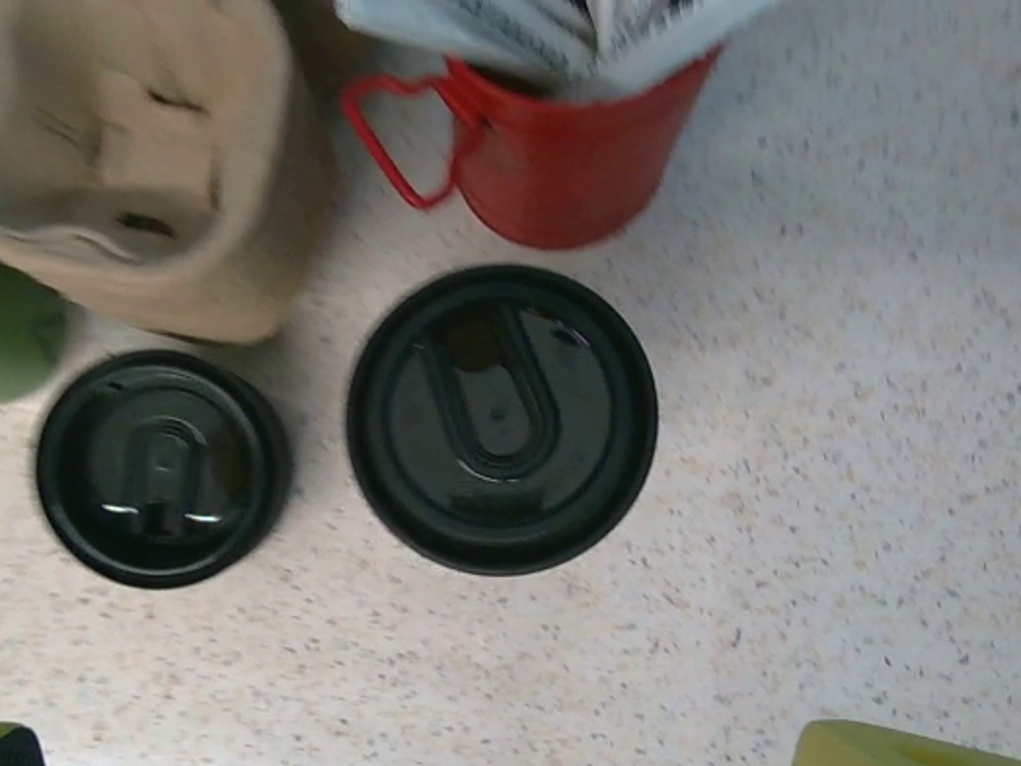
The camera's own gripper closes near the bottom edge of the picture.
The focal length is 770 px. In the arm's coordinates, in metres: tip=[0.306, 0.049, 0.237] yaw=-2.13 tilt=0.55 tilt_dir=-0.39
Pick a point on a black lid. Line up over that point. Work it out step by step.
Black lid: at (503, 410)
Going straight down, the gripper lands at: (464, 604)
Gap right in the picture ≈ 0.014 m
Gap up in the picture ≈ 0.062 m
Picture right, in the arm's axes = (cos(yaw), sin(yaw)) = (cos(-2.13), sin(-2.13)) = (-0.531, -0.848)
Picture up, in the arm's axes = (-sin(yaw), cos(yaw)) = (0.848, -0.531)
Move = gap right × picture right + gap up × picture up = 0.014 × (-0.531, -0.848) + 0.062 × (0.848, -0.531) = (0.045, -0.045) m
Target = tip + move = (0.306, 0.049) + (0.045, -0.045) = (0.351, 0.004) m
Length of the move = √(0.045² + (-0.045)²) = 0.064 m
Lined up to begin with (within 0.02 m)? 0.064 ≥ 0.02, so no
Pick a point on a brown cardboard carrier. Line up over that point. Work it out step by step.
Brown cardboard carrier: at (139, 164)
Going straight down, the gripper lands at: (464, 604)
Gap right in the picture ≈ -0.117 m
Gap up in the picture ≈ 0.168 m
Picture right, in the arm's axes = (cos(yaw), sin(yaw)) = (cos(-2.13), sin(-2.13)) = (-0.531, -0.848)
Picture up, in the arm's axes = (-sin(yaw), cos(yaw)) = (0.848, -0.531)
Move = gap right × picture right + gap up × picture up = -0.117 × (-0.531, -0.848) + 0.168 × (0.848, -0.531) = (0.205, 0.010) m
Target = tip + move = (0.306, 0.049) + (0.205, 0.010) = (0.511, 0.059) m
Length of the move = √(0.205² + 0.010²) = 0.205 m
Lined up to begin with (within 0.02 m)? 0.205 ≥ 0.02, so no
